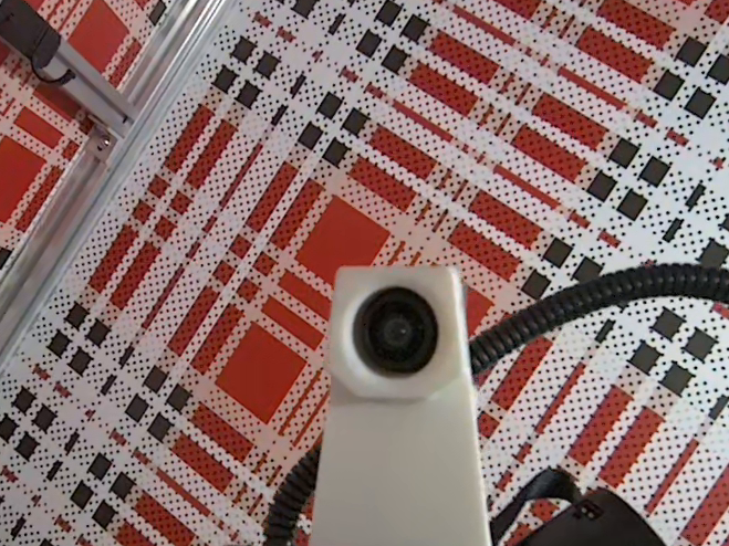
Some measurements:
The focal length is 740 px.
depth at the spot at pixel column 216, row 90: 772 mm
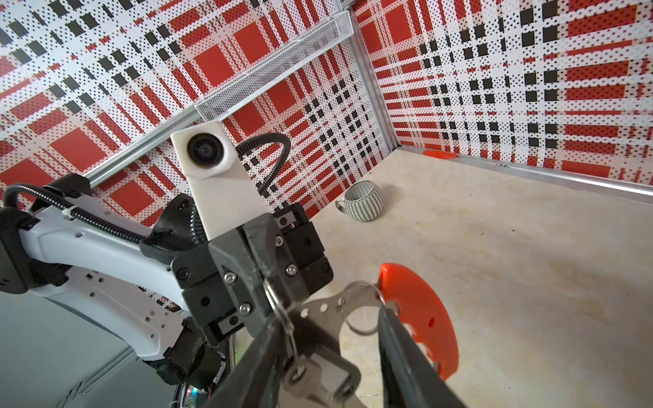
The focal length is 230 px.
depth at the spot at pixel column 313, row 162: 788 mm
